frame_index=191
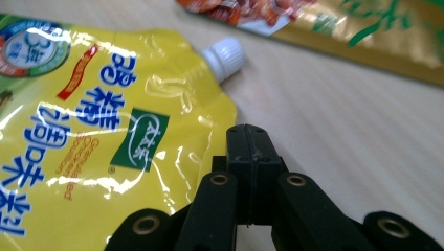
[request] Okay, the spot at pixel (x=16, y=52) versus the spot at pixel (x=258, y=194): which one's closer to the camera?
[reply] the spot at pixel (x=258, y=194)
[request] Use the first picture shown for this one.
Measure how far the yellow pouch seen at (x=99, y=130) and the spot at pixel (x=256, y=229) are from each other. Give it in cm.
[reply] 8 centimetres
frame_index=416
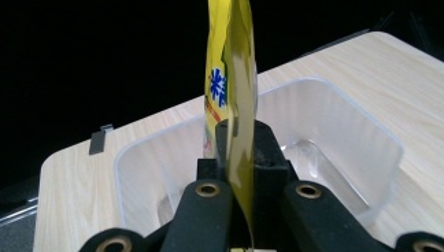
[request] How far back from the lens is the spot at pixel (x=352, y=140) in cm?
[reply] 31 centimetres
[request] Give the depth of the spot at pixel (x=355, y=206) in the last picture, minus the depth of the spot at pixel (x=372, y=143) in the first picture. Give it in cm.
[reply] 19 centimetres
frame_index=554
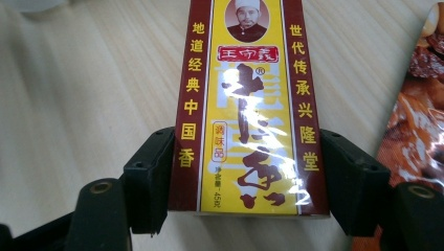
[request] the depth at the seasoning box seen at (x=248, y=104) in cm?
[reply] 8 centimetres
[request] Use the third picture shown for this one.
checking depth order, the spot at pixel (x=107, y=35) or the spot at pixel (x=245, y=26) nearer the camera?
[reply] the spot at pixel (x=245, y=26)
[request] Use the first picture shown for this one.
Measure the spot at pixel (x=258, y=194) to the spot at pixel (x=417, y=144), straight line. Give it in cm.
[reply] 10 centimetres
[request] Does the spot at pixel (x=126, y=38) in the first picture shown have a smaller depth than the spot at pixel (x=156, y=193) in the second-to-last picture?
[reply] yep
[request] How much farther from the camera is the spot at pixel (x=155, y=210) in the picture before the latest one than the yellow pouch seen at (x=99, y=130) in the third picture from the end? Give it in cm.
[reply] 25 centimetres
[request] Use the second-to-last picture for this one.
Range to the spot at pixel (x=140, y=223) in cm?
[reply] 28 centimetres
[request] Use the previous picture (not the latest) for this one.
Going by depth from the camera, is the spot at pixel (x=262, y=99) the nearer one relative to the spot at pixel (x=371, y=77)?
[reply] yep
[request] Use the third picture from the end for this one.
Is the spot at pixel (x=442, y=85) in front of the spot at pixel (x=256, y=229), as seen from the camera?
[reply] nope
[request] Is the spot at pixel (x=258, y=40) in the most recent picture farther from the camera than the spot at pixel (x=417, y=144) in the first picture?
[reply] nope
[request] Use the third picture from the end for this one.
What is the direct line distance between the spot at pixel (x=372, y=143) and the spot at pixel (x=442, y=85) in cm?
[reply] 6 centimetres
